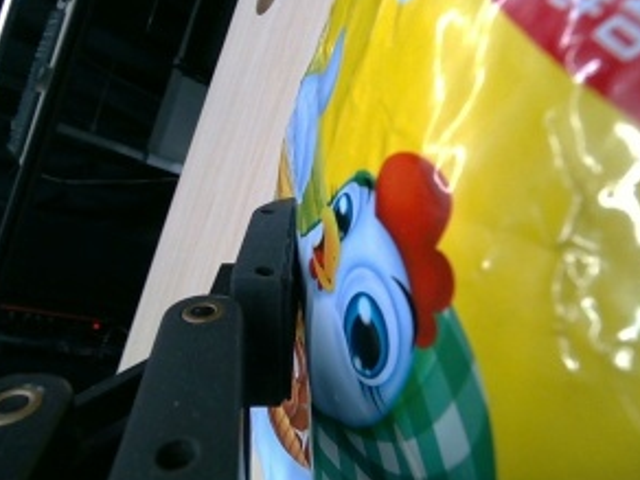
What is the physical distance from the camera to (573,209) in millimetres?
50

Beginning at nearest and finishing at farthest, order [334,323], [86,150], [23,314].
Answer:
[334,323], [86,150], [23,314]

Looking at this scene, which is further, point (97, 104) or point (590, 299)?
point (97, 104)

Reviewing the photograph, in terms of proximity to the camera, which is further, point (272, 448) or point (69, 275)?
point (69, 275)

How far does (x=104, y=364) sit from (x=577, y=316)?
74.30 inches

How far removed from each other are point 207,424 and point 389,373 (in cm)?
2.6

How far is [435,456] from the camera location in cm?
6.4

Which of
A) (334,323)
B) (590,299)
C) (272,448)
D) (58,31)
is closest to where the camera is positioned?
(590,299)

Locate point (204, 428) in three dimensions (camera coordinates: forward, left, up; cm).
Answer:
(6.0, 1.5, -2.4)

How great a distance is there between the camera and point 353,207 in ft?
0.25

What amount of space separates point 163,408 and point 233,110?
1.380 feet

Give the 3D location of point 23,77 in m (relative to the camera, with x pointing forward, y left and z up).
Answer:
(1.564, 0.968, 0.529)

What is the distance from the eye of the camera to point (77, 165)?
1697mm

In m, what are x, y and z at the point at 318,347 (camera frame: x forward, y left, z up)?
(0.086, 0.000, -0.019)

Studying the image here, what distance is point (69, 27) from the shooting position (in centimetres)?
115.2

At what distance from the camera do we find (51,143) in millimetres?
1215

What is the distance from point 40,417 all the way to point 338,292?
4.6 centimetres

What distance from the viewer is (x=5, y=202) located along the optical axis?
147.9 cm

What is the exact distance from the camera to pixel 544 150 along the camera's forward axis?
5.3cm

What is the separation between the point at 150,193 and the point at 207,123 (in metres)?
1.49

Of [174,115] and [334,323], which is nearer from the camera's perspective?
[334,323]

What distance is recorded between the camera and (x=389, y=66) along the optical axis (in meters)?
0.07

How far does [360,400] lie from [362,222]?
0.03 metres
